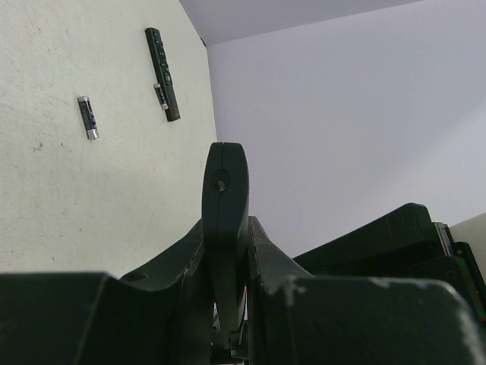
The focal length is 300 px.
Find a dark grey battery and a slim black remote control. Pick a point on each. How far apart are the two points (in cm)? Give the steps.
Dark grey battery: at (83, 100), depth: about 29.6 cm
Slim black remote control: at (153, 33), depth: about 48.2 cm
Difference across the image: about 16.3 cm
Depth difference = 48.2 - 29.6 = 18.6 cm
Total distance = sqrt(difference across the image^2 + depth difference^2) = sqrt(16.3^2 + 18.6^2) = 24.7 cm
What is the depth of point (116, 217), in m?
0.337
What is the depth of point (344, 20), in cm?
86.3
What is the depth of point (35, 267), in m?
0.224
